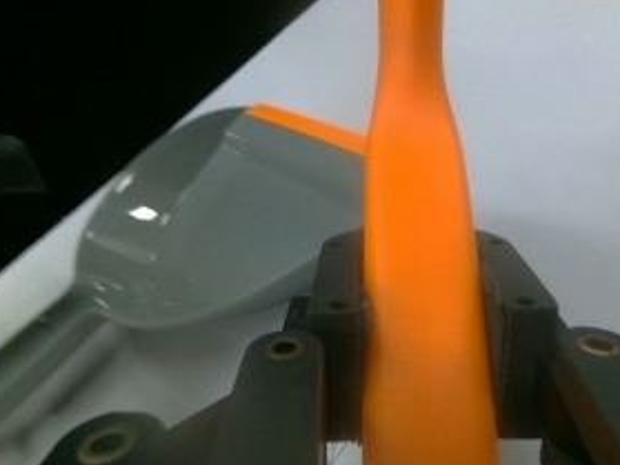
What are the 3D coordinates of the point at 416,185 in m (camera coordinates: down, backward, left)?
(-0.008, -0.078, -0.018)

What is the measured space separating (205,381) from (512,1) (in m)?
0.269

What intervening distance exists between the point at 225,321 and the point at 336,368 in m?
0.156

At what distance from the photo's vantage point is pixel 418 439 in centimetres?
7.0

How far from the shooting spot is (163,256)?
0.275 m

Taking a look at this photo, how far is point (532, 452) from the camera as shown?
0.400 ft

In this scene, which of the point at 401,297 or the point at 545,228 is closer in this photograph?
the point at 401,297

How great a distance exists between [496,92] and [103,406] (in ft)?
0.782

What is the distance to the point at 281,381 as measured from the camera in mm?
64

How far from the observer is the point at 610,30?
0.725 feet

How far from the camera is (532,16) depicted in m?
0.259

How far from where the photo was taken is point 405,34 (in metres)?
0.084

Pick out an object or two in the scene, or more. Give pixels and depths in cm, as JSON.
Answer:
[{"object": "handle", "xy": [421, 310], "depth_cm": 7.6}]

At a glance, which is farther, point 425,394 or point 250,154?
point 250,154

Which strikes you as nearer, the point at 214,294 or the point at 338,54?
the point at 214,294

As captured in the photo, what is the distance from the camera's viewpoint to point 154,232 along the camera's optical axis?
0.941ft

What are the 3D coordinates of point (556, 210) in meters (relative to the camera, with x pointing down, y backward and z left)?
(-0.009, -0.173, -0.093)
